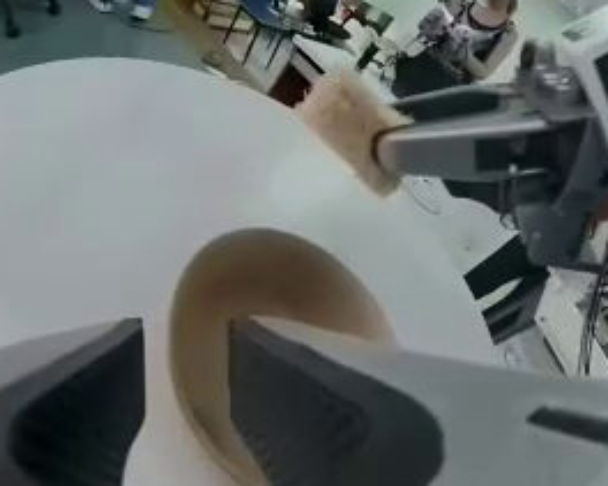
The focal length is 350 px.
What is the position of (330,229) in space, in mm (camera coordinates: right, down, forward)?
(23, -12, 315)

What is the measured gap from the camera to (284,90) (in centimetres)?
144.8

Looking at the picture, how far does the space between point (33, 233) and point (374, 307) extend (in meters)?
0.182

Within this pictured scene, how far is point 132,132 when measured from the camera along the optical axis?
226mm

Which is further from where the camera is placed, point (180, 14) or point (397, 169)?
point (180, 14)

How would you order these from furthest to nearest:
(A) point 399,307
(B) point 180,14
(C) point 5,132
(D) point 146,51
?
(B) point 180,14 > (D) point 146,51 > (A) point 399,307 > (C) point 5,132

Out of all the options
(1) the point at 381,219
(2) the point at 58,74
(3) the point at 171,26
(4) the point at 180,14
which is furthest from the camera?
(4) the point at 180,14

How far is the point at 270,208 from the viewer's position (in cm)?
28.0

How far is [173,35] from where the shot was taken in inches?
67.92

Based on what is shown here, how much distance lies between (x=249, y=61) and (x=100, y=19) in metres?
1.598

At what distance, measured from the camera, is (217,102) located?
12.60 inches

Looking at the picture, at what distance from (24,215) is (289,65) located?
56.05 inches

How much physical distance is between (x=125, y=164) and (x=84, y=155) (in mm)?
30

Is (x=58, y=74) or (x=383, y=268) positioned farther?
(x=383, y=268)

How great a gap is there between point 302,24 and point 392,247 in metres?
4.038

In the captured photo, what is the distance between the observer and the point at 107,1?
4.689 feet

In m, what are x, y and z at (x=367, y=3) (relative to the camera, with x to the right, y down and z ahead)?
(1.089, -3.233, 4.259)

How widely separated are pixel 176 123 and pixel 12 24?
1455 mm

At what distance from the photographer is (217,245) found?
0.485ft

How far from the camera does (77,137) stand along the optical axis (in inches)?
7.49

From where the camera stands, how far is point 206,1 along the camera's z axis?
2.604m

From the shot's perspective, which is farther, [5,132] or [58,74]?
[58,74]

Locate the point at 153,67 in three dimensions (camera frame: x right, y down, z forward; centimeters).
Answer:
(-14.1, -16.9, 28.4)
